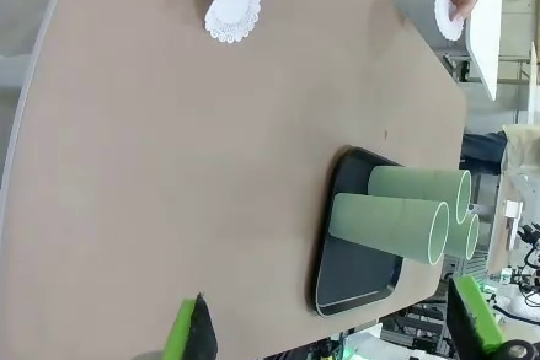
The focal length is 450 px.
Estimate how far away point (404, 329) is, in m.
2.895
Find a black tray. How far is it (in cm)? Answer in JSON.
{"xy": [356, 274], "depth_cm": 73.4}
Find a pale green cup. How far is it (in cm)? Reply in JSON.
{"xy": [408, 227], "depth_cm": 55.5}
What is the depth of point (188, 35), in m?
0.389
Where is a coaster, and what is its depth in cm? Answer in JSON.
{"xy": [233, 12], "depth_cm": 43.5}
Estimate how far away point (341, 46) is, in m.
0.629
